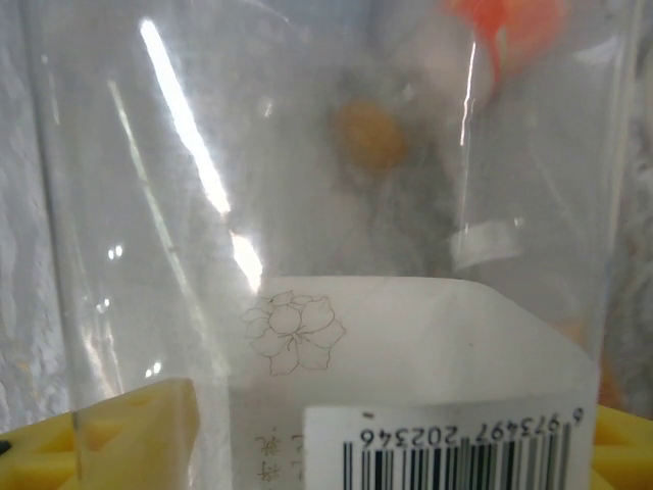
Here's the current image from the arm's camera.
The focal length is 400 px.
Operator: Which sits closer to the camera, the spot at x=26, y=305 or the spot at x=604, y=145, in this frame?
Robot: Between the spot at x=26, y=305 and the spot at x=604, y=145, the one closer to the camera is the spot at x=26, y=305.
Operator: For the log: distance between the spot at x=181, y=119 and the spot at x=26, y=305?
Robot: As the crow flies, the spot at x=181, y=119 to the spot at x=26, y=305 is 12.7 cm.
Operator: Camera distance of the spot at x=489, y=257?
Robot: The camera sees the spot at x=489, y=257 at a depth of 21.7 cm.
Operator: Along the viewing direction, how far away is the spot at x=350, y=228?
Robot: Judging by eye, the spot at x=350, y=228 is 21.8 cm from the camera.
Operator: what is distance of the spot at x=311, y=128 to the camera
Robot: The distance from the camera to the spot at x=311, y=128 is 23.1 cm.
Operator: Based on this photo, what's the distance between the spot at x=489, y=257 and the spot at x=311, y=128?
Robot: The spot at x=489, y=257 and the spot at x=311, y=128 are 12.4 cm apart.
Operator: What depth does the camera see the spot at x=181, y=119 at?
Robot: In camera coordinates, the spot at x=181, y=119 has a depth of 22.8 cm.
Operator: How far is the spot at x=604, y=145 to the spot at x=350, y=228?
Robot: The vector from the spot at x=604, y=145 to the spot at x=350, y=228 has a length of 16.3 cm.
